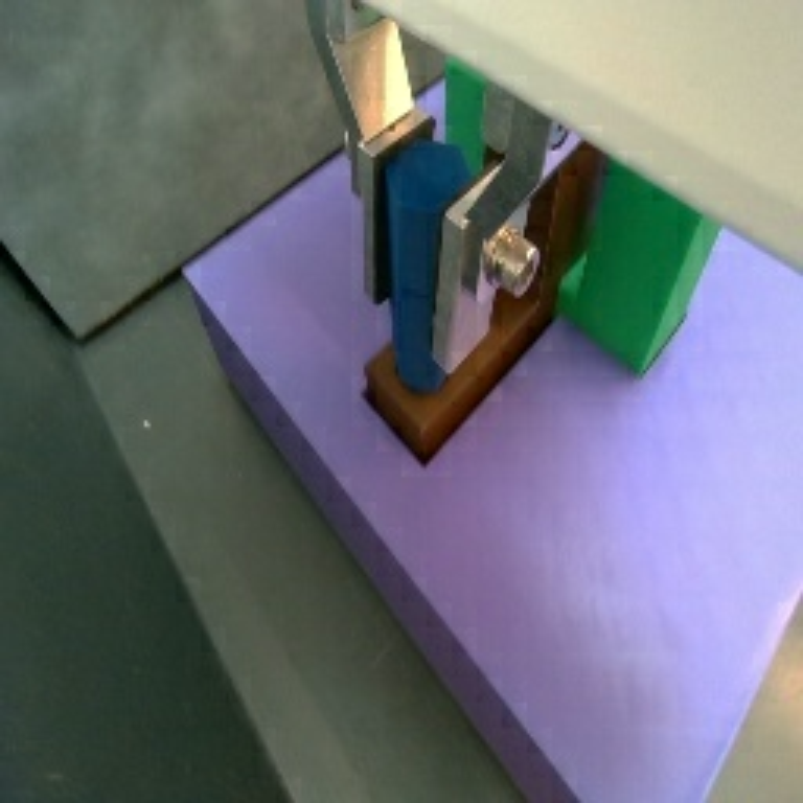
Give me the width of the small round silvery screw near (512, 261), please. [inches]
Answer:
0.5 in
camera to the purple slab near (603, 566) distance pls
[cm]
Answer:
14.5 cm
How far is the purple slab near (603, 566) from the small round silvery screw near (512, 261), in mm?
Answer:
77 mm
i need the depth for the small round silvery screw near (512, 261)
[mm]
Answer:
112 mm
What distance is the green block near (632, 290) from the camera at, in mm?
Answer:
161 mm
